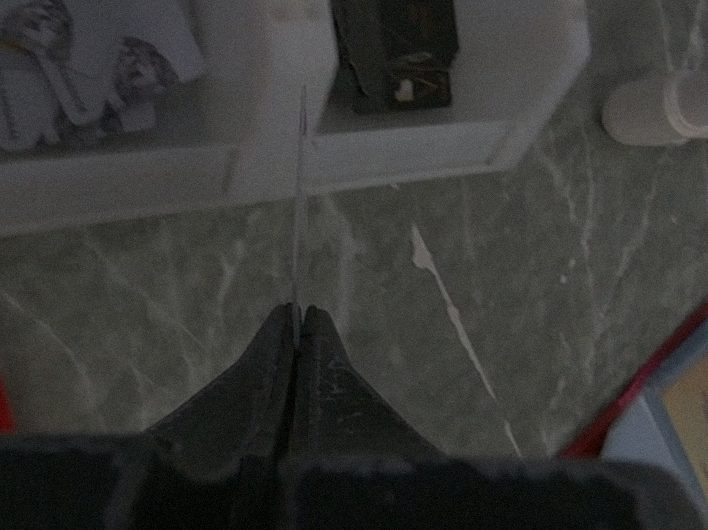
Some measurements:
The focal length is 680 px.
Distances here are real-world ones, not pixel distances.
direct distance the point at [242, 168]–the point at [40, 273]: 9 centimetres
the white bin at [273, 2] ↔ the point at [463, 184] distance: 16 centimetres
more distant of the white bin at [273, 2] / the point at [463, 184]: the point at [463, 184]
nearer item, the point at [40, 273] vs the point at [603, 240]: the point at [40, 273]
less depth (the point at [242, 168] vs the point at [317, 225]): the point at [242, 168]
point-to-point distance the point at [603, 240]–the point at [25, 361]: 29 centimetres
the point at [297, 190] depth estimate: 24 centimetres
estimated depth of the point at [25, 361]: 24 centimetres
